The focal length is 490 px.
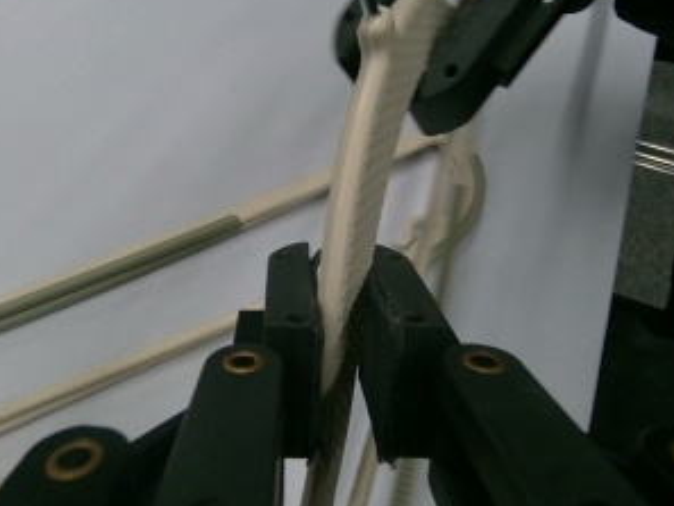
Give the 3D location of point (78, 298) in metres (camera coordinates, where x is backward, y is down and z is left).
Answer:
(-0.225, 0.022, 0.125)

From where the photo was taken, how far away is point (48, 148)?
282mm

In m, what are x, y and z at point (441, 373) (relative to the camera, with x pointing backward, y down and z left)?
(-0.070, 0.017, -0.014)

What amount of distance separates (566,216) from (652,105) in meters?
1.321

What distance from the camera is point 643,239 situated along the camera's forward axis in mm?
1112

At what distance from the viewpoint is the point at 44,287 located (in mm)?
230

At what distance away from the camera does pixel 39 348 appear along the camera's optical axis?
21.2 cm

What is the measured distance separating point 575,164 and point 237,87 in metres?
0.210

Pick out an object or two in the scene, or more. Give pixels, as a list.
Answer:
- ribbed strip (361, 212)

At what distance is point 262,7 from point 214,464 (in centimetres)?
38.8

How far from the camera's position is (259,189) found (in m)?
0.272

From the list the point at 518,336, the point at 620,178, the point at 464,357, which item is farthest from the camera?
the point at 620,178

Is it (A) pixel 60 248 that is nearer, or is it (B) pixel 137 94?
(A) pixel 60 248

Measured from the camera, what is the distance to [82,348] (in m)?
0.214

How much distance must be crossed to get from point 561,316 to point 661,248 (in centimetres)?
103.3

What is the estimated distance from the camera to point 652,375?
1.059 feet

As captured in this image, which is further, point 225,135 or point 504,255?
point 225,135

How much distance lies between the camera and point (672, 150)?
125.6 centimetres
